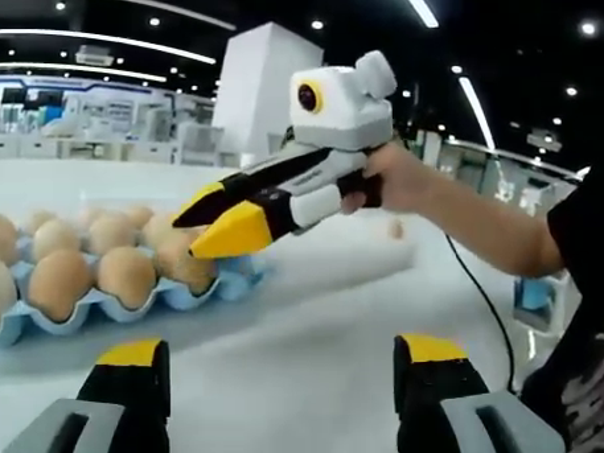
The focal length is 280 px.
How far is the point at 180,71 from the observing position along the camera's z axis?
5147mm

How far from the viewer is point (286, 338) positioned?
0.195 meters

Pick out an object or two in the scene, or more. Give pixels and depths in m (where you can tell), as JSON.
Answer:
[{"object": "blue egg tray", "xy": [1, 329]}, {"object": "low white tray", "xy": [365, 254], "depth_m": 0.422}]

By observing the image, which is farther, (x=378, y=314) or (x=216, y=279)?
(x=378, y=314)

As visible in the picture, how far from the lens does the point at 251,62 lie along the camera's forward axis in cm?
325.0

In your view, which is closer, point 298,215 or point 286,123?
point 298,215

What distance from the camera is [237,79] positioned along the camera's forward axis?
3457 mm

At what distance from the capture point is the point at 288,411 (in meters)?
0.130

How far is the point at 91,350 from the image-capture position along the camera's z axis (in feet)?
0.399

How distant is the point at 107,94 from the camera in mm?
4958

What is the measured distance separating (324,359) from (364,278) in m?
0.165

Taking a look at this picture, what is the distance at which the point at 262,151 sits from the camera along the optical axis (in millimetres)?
3455

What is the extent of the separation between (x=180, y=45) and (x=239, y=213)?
18.323ft

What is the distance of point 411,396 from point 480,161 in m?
6.909

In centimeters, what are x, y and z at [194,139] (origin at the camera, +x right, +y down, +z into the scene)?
(-120.1, -98.3, 289.5)

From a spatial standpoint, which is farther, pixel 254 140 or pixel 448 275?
pixel 254 140

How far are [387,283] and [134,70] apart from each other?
715.6 centimetres

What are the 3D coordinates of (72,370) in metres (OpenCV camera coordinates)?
(-0.124, 0.084, 0.101)
